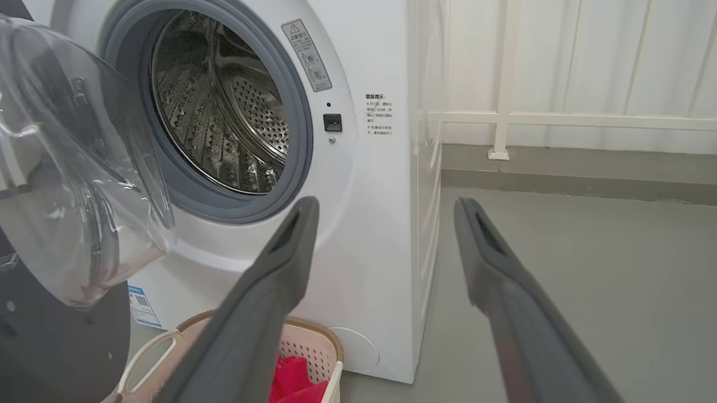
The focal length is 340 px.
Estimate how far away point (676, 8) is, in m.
1.08
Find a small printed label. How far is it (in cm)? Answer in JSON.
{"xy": [293, 28], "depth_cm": 38.8}
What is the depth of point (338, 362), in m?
0.49
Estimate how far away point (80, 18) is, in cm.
45.6
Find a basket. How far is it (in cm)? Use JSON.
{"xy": [309, 341], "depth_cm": 56.3}
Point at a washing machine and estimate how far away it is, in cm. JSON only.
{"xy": [259, 8], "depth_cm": 38.9}
